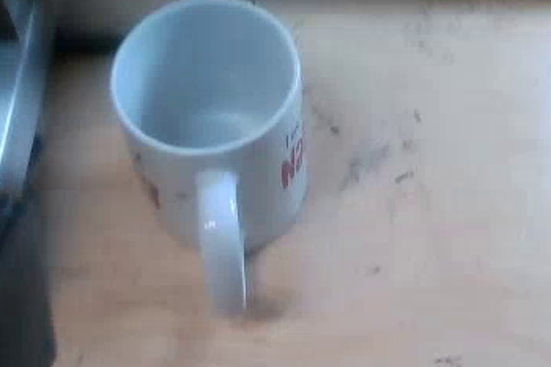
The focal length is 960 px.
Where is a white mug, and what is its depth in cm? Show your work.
Location: (210, 117)
Endpoints: (179, 2), (262, 244)
Size in pixels = √((262 − 179)² + (244 − 2)²) = 256 px
Actual size ≈ 12.2 cm
Distance = focal length × actual size / size in pixels = 960 × 12.2 / 256 = 45.8 cm
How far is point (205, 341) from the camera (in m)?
0.439
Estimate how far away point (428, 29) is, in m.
0.541
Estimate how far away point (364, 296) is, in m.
0.449
